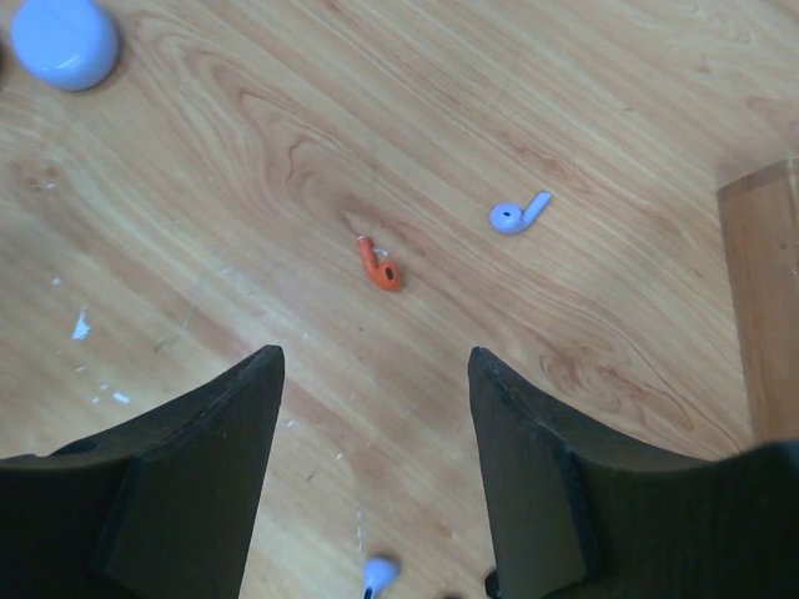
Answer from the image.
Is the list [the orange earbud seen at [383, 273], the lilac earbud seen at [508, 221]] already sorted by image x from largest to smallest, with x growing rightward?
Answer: No.
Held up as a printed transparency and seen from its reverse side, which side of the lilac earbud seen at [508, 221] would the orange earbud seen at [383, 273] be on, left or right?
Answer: Right.
